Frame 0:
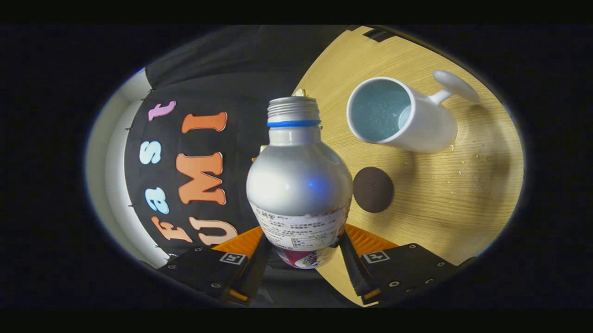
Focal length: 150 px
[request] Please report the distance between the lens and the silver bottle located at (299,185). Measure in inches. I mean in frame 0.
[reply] About 2.9 inches.
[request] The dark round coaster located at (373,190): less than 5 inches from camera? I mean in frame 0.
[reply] No.
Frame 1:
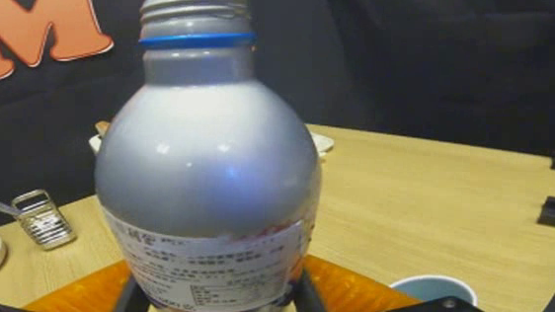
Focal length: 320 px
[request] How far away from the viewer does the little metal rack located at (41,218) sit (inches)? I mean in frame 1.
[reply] About 15.9 inches.
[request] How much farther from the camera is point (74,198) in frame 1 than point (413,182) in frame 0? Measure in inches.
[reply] 18.2 inches.
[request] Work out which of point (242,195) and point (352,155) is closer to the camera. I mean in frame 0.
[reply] Point (352,155).
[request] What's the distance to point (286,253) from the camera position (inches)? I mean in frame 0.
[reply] About 4.1 inches.
